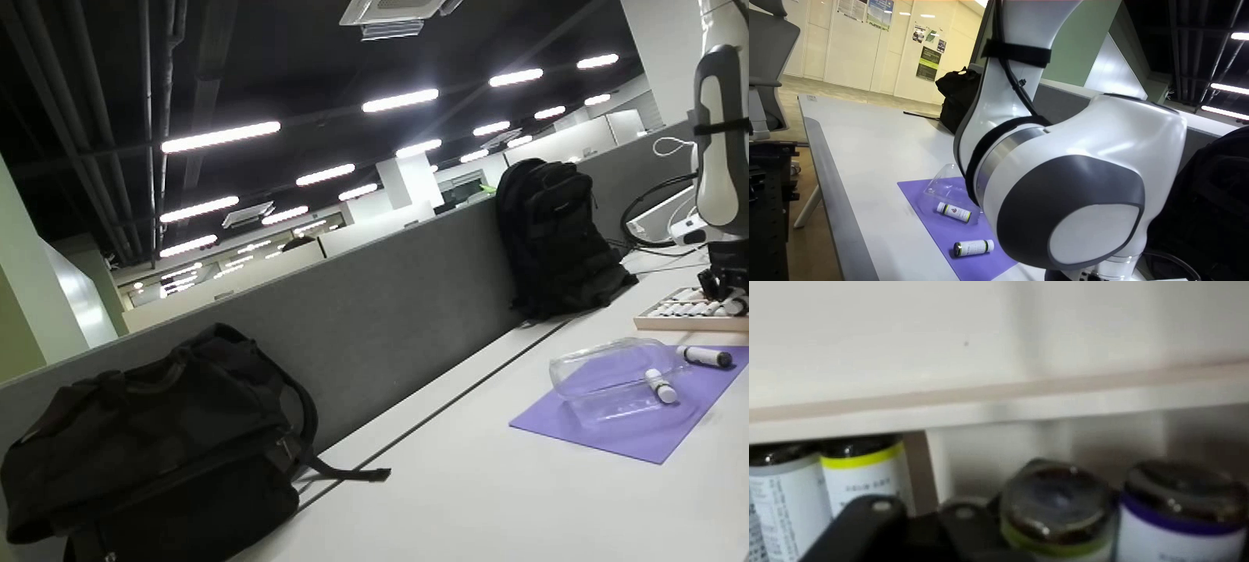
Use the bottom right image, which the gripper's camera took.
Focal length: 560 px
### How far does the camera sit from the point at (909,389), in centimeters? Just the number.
16.8

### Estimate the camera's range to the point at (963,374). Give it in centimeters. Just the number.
16.4

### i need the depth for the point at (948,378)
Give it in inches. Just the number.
6.5

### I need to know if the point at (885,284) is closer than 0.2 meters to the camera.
yes

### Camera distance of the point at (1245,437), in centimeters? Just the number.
15.4

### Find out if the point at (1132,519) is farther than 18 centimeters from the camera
no

